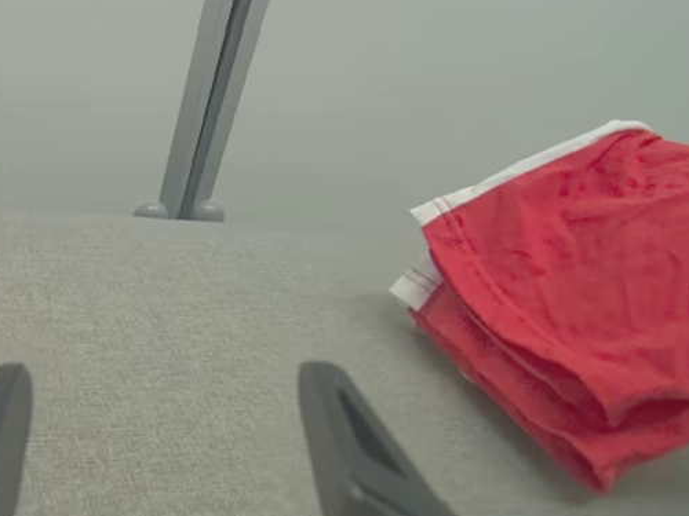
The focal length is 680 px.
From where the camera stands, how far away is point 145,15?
63.4 cm

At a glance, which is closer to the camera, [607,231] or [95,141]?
[607,231]

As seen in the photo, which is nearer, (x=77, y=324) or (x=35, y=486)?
(x=35, y=486)

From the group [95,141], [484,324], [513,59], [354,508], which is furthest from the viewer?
[513,59]

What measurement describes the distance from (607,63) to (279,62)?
0.45 metres

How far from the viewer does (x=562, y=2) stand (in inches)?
34.57

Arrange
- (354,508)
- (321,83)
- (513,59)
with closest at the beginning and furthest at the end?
(354,508), (321,83), (513,59)

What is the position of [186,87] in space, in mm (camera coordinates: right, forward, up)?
(-160, 694, 174)

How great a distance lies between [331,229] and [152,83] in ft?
1.04

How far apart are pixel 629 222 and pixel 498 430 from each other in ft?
0.36

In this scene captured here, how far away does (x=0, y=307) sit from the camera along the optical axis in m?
0.28

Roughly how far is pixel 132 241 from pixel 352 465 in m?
0.33

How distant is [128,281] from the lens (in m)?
0.34

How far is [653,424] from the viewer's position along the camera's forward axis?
0.30m

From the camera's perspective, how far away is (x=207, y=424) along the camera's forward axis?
0.26 m

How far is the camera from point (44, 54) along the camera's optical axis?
23.52 inches

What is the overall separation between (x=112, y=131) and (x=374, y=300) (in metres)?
0.39

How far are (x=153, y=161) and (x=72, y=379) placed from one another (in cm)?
49.0

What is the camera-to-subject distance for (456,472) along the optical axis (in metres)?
0.29

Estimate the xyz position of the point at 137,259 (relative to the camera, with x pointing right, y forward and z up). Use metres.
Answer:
(-0.114, 0.366, 0.000)

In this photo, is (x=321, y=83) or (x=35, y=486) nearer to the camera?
(x=35, y=486)

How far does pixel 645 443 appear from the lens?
11.57 inches

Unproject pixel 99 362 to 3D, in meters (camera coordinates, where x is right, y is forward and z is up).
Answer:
(-0.101, 0.268, -0.043)
